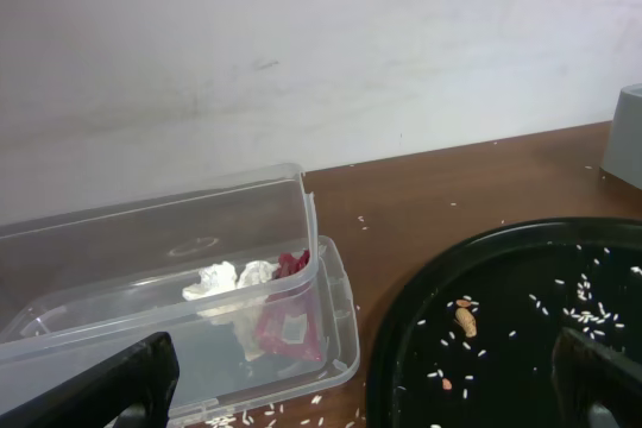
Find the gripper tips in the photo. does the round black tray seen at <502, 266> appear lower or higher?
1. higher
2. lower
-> 1
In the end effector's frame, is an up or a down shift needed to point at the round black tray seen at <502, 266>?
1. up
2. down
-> 2
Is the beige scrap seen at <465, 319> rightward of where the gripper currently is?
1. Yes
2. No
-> 1
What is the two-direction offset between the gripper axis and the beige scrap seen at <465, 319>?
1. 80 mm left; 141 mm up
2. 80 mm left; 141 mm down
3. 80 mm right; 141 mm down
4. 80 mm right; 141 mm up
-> 3
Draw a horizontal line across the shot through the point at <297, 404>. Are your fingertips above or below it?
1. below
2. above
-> 2
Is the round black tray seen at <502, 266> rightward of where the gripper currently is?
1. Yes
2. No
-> 1
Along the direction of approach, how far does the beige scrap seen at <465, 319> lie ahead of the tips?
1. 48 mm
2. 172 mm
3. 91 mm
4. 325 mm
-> 2
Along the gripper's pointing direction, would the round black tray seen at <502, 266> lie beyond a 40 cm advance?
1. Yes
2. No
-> 2
